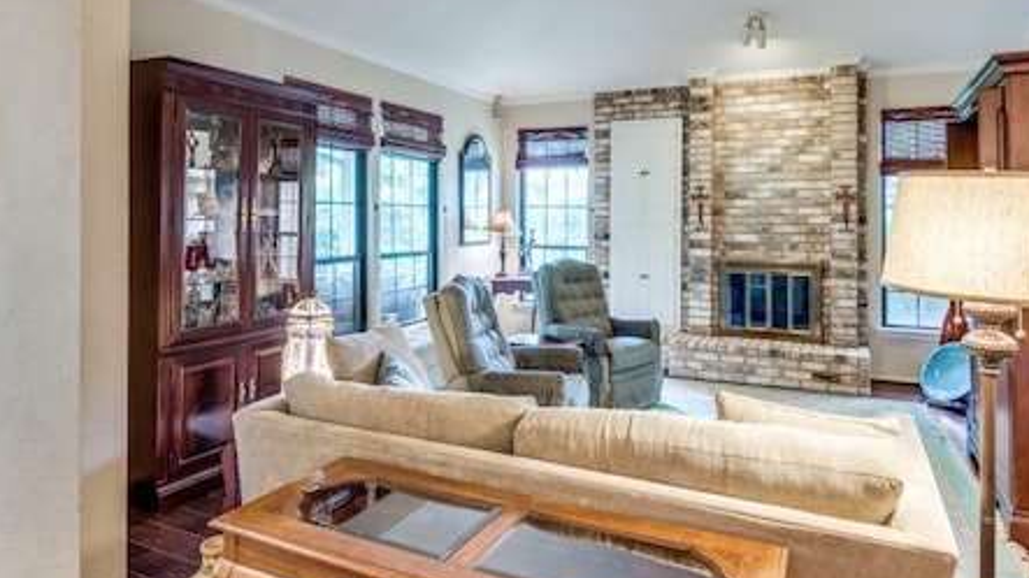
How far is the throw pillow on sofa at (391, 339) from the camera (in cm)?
235.5
